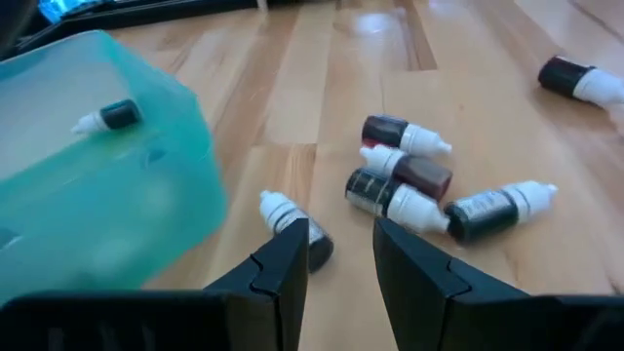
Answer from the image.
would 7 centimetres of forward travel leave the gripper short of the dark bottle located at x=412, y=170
nope
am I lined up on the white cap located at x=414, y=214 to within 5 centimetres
yep
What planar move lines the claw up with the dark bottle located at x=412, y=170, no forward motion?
right: 3.7 centimetres; up: 0.8 centimetres
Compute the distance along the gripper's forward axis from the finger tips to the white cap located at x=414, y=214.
2.8 centimetres
